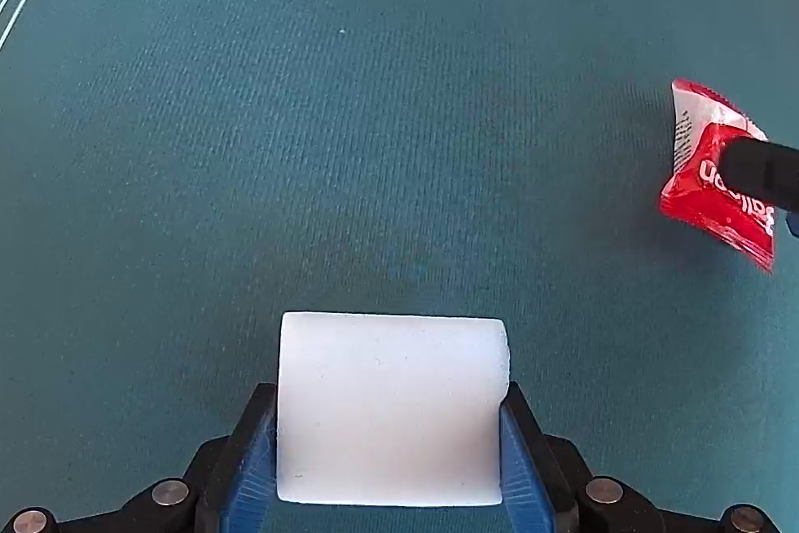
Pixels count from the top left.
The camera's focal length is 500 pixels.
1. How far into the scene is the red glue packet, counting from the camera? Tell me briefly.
About 15.6 centimeters.
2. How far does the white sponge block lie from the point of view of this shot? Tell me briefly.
It's roughly 10.4 centimeters from the lens.
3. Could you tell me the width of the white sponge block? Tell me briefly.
About 4.8 centimeters across.
